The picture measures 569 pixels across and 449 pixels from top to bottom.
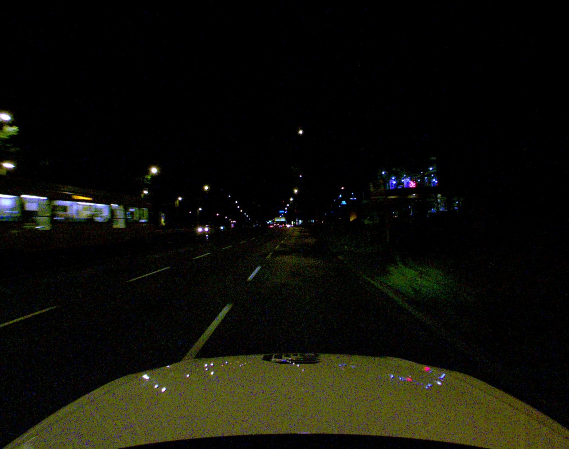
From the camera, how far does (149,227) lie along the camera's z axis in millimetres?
28182

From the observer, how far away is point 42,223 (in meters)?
16.7

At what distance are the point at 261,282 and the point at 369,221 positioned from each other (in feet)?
152

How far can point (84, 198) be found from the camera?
20244mm

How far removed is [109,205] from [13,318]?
1811cm

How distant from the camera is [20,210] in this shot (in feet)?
50.8

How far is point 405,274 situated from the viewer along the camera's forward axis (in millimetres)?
7587

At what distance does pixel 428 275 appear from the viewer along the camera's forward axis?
676cm

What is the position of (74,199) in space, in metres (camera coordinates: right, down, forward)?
(-11.28, -1.35, 19.18)

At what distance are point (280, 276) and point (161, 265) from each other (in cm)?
556

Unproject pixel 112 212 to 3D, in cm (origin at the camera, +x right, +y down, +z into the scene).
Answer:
(-1095, -78, 2274)

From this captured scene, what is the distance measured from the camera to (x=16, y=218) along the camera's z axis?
15506 mm

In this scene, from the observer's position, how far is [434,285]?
20.0 ft

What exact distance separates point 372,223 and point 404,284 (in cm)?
4774

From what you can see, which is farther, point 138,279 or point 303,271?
point 303,271

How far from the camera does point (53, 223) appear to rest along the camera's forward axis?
57.1 ft

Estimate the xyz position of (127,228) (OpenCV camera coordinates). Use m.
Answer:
(-10.83, 0.27, 24.63)

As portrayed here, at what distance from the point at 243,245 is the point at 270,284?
52.1 ft

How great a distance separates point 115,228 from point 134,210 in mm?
5874
